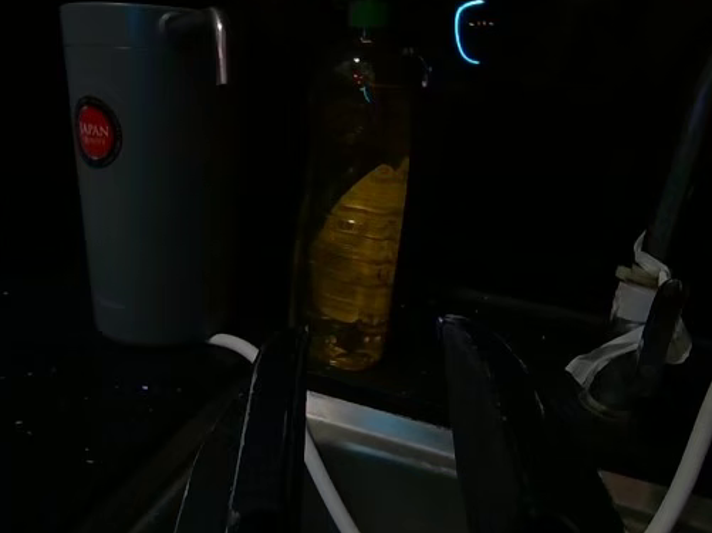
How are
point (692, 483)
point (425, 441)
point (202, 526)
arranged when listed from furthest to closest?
point (425, 441) > point (692, 483) > point (202, 526)

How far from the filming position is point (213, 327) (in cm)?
44.2

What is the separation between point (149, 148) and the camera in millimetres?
375

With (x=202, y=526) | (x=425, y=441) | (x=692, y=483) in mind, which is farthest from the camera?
(x=425, y=441)

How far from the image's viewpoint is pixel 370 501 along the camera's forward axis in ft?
1.326

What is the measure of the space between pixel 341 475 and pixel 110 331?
20.3 centimetres

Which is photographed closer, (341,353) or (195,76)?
(195,76)

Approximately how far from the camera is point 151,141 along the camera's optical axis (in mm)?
374

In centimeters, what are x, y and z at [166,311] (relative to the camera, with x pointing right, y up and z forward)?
(-14.0, -3.3, 41.7)

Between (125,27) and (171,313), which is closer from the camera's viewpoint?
(125,27)

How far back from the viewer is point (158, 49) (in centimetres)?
35.5

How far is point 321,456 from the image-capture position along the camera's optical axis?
0.404m

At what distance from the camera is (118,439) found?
0.330 m

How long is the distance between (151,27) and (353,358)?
0.270 m

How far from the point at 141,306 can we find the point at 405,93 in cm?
24.2

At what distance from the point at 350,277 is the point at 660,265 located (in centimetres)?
20.6

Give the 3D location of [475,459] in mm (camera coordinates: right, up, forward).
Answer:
(17, -28, 85)

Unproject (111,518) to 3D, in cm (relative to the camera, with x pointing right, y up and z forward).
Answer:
(-12.9, -13.2, 29.6)

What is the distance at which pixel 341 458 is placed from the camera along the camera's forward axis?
15.88 inches

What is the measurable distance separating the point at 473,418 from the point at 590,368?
30.7cm

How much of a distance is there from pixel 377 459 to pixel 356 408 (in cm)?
3.8

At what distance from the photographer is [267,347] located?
0.096 metres
